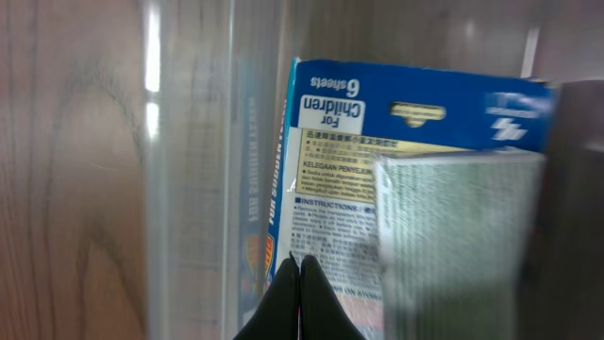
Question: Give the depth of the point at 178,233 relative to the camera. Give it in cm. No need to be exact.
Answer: 18 centimetres

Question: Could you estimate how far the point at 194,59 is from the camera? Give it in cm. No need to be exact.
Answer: 16 centimetres

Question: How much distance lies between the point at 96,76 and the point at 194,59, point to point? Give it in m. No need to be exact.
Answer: 0.06 metres

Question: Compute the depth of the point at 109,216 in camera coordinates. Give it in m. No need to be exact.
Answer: 0.18 metres

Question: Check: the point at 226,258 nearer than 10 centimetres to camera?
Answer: No

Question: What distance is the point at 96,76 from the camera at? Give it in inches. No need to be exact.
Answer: 7 inches

